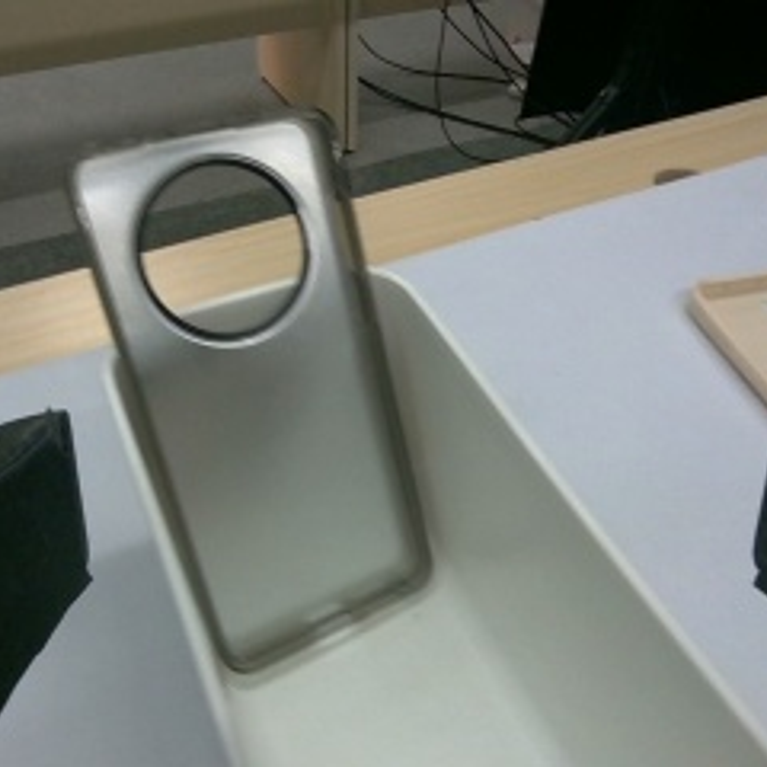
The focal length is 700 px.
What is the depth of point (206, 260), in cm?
43.0
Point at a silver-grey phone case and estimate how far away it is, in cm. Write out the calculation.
Location: (263, 413)
Edges: (196, 135), (321, 634)
Span in the image = √((321 - 196)² + (634 - 135)²) = 514 px
True span ≈ 16.5 cm
Distance from the camera = focal length × true span / span in the image = 700 × 16.5 / 514 = 22.5 cm
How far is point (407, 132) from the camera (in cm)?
188.2
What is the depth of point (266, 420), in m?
0.217
